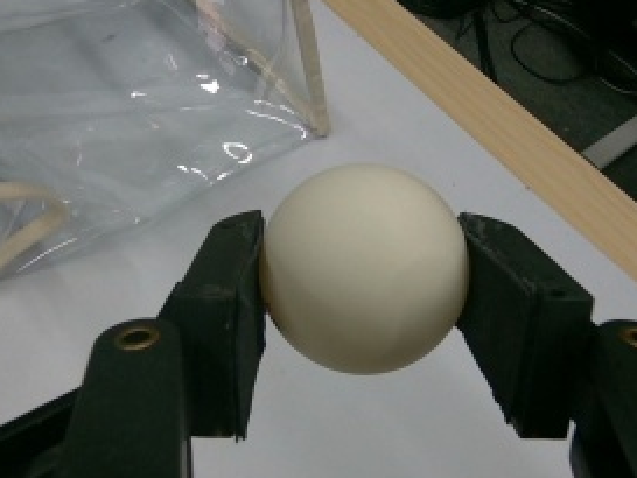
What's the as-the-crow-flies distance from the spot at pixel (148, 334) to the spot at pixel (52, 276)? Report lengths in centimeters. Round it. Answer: That's roughly 25 cm.
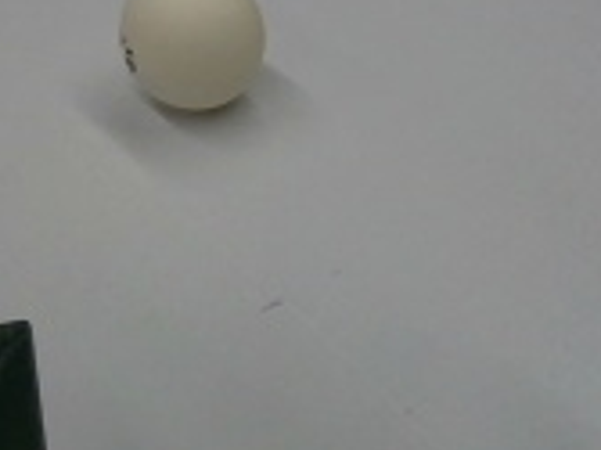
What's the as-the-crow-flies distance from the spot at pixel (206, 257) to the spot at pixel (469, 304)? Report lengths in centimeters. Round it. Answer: That's roughly 7 cm.
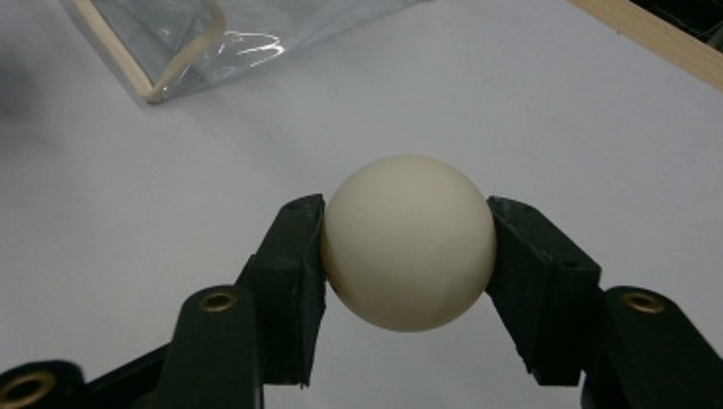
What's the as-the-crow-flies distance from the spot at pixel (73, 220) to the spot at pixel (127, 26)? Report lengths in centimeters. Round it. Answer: That's roughly 16 cm.
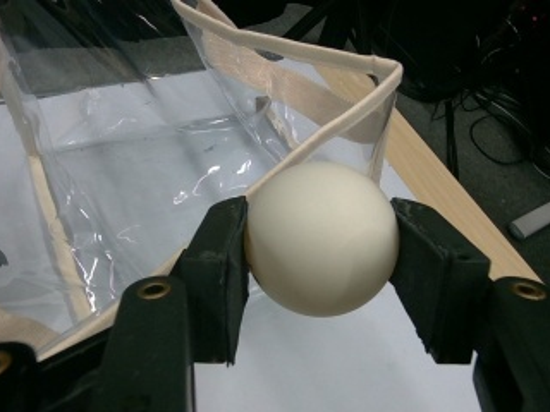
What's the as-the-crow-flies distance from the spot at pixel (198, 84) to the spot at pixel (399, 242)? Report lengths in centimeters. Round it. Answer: That's roughly 39 cm.
